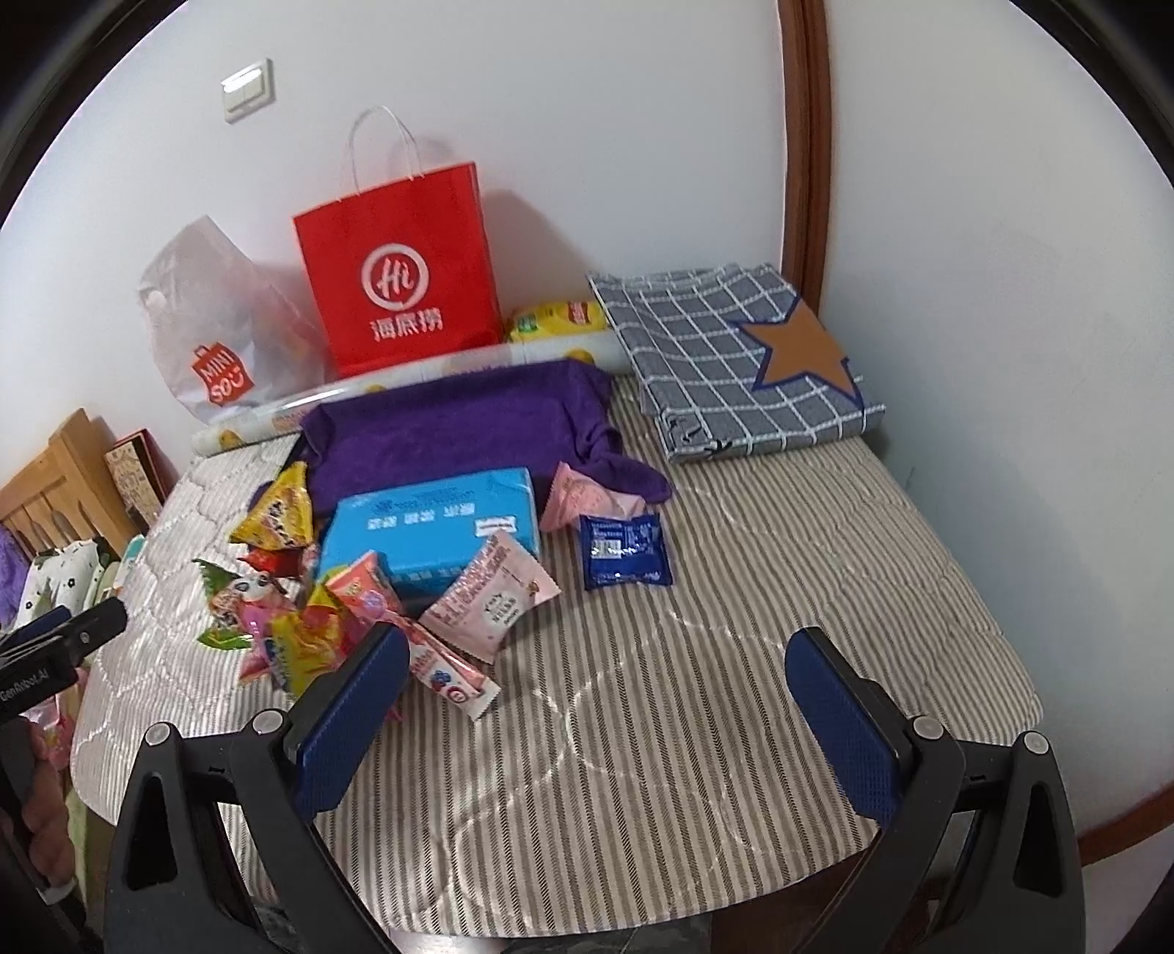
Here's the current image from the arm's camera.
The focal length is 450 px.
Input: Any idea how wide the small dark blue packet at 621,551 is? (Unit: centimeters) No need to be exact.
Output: 6 cm or so.
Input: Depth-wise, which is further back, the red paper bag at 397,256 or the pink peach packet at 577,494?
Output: The farther one is the red paper bag.
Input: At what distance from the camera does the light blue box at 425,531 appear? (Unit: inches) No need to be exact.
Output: Approximately 11 in.
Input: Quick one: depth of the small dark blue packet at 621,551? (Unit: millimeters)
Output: About 307 mm from the camera.
